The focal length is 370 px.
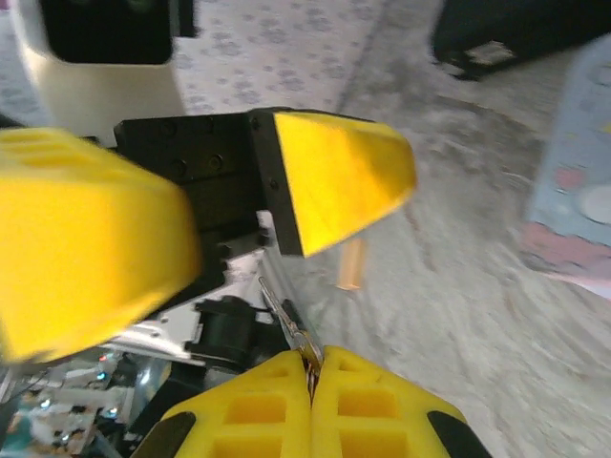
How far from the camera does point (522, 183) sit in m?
0.295

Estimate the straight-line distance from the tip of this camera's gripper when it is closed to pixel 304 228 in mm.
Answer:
46

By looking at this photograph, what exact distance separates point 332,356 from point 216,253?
6.7 cm

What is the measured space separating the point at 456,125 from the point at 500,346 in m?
0.229

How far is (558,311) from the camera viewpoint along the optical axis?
0.788ft

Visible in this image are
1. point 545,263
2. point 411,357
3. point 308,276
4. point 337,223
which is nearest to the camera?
point 337,223

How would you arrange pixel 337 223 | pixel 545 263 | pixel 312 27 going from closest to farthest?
pixel 337 223 → pixel 545 263 → pixel 312 27

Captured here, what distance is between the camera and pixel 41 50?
0.328ft

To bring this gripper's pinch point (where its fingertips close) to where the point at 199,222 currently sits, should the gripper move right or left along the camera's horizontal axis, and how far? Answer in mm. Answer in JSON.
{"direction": "left", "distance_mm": 39}

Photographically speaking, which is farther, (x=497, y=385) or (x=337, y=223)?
(x=497, y=385)

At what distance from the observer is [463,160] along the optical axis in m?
0.363

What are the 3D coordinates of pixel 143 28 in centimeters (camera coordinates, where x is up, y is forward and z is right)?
(6.2, 11.4, -5.0)

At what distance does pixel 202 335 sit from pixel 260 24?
512mm

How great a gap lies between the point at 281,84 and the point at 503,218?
1.619 feet

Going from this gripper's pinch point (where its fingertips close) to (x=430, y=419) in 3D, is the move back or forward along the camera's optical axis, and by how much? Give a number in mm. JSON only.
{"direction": "back", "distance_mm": 33}

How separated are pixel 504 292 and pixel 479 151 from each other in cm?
14.0

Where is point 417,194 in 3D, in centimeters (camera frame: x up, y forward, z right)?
(3.8, 40.9, 12.1)

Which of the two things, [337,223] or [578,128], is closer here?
[337,223]

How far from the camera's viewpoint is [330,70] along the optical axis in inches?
27.05

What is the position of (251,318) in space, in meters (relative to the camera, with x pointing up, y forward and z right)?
(-0.116, 0.482, -0.072)

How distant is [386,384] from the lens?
7.3 cm

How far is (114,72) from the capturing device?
4.45 inches

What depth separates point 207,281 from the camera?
0.454 feet

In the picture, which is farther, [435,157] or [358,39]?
[358,39]

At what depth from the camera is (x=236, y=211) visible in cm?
13.9

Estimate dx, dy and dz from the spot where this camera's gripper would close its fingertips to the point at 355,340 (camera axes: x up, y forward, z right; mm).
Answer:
(-90, 326, 53)

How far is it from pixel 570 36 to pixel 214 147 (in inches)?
11.63
